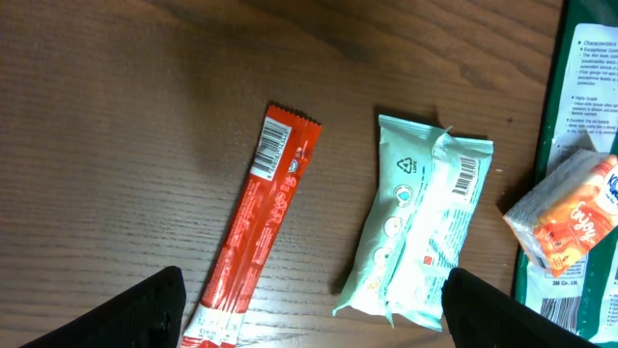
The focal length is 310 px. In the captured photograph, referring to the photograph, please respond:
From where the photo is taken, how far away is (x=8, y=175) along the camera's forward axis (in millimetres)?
160

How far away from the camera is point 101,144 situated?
6.54 inches

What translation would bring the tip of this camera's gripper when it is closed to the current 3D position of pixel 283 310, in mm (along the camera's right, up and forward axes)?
(-17, -56, 111)

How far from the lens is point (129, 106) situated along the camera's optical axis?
166 millimetres

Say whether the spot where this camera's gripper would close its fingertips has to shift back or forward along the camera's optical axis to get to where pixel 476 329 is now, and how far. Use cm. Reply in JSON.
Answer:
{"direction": "back", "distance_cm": 1.7}

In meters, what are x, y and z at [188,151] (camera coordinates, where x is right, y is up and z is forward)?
(-0.069, 0.013, 0.176)

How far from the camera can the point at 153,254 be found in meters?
0.182

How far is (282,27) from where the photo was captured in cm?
17.5

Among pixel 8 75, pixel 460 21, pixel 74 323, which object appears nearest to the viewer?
pixel 74 323

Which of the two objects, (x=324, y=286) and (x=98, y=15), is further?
(x=324, y=286)

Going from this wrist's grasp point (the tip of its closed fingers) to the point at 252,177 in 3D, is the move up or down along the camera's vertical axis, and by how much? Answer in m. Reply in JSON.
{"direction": "up", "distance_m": 0.032}

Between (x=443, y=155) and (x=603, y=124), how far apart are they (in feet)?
0.428

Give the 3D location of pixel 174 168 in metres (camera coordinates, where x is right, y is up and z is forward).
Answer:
(-0.077, 0.003, 0.176)

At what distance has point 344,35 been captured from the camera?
18.2 cm

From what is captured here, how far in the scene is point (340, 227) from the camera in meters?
0.204

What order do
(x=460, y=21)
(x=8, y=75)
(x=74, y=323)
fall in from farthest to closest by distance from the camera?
(x=460, y=21), (x=8, y=75), (x=74, y=323)

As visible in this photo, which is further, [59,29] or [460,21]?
[460,21]

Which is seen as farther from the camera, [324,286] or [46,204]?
[324,286]

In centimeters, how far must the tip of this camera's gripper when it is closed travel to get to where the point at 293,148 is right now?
9.8

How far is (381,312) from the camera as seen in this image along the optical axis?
0.200 metres

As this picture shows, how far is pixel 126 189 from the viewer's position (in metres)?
0.173

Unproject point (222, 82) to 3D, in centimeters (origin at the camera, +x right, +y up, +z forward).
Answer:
(-4.9, 5.1, 17.3)

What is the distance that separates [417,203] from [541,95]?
0.128 meters

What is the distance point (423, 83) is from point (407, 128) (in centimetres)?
3.3

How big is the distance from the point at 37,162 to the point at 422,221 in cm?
21.4

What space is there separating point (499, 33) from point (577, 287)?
200 millimetres

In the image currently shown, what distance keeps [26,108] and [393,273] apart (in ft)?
0.716
